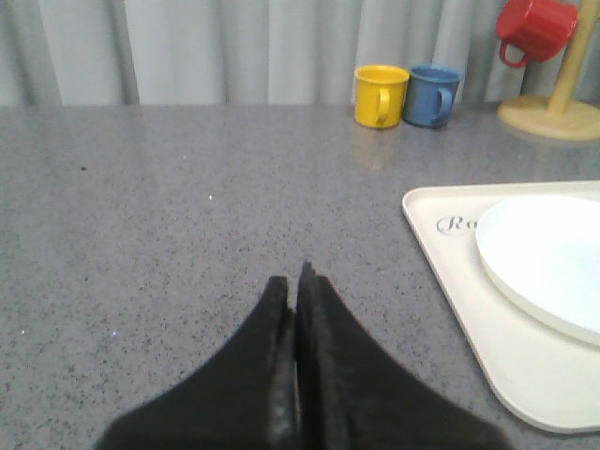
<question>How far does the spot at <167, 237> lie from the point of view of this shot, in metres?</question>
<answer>Roughly 0.427 m.</answer>
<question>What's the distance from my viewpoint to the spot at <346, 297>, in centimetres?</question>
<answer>Depth: 36.3 cm.</answer>
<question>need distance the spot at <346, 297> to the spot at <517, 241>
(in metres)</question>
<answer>About 0.180 m apart.</answer>
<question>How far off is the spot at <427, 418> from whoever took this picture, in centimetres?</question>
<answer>Maybe 6.2 cm.</answer>
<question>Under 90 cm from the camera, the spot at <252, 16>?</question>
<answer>yes</answer>
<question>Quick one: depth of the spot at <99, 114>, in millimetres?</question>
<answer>The depth is 688 mm.</answer>
